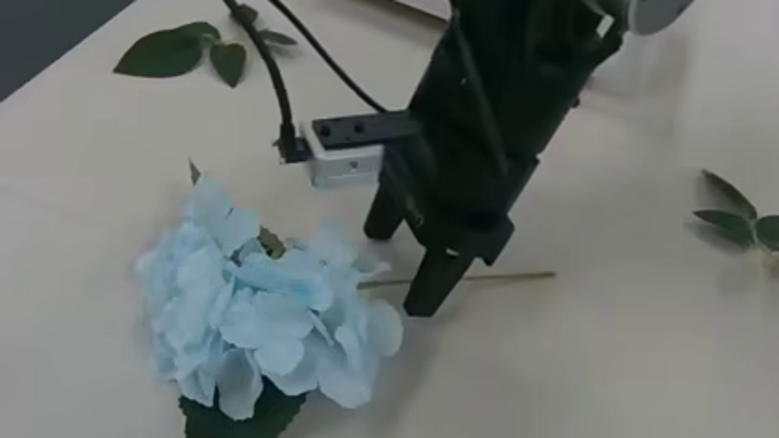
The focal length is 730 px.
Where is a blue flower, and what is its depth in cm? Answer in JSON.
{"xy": [214, 307], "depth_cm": 39.0}
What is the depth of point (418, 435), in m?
0.45
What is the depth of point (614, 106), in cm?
73.8
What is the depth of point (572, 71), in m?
0.39
